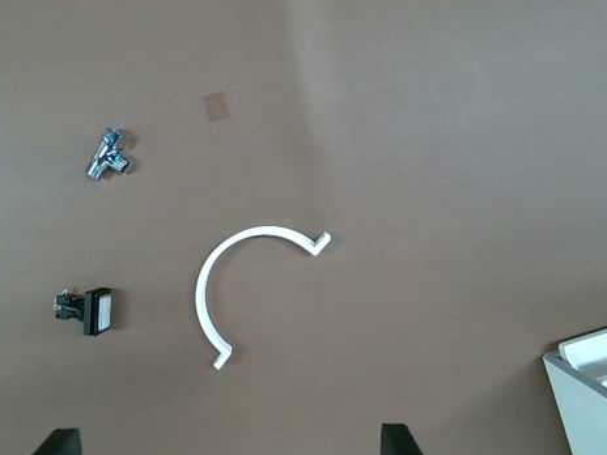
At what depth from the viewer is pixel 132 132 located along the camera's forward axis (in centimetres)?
56.6

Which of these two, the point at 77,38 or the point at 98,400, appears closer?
the point at 77,38

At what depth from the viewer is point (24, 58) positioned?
1.813ft

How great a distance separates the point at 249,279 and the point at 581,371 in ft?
1.29

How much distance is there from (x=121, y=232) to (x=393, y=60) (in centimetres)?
36.2

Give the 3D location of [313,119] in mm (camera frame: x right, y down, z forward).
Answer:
(10, -120, 573)

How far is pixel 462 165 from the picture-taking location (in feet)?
1.92

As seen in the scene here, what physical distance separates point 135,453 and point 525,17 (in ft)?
2.21

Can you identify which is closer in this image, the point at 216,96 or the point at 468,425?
the point at 216,96

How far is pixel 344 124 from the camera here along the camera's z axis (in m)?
0.57

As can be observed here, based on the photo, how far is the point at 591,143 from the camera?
23.13 inches

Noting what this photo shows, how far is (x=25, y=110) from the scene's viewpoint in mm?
557

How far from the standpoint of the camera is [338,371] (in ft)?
1.96

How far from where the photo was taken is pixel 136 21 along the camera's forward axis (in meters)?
0.56

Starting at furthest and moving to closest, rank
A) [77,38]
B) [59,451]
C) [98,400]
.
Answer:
[98,400], [77,38], [59,451]

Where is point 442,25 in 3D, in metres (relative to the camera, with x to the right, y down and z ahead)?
(0.151, -0.220, 0.570)

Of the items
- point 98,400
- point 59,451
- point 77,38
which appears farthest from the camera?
point 98,400

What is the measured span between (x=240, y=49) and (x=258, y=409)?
41.8cm

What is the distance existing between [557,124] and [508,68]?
3.30 inches

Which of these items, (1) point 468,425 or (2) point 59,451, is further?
(1) point 468,425

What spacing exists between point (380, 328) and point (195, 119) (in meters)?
0.32

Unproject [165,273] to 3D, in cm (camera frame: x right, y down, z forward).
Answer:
(-16.2, 5.4, 58.1)

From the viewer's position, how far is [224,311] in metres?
0.59
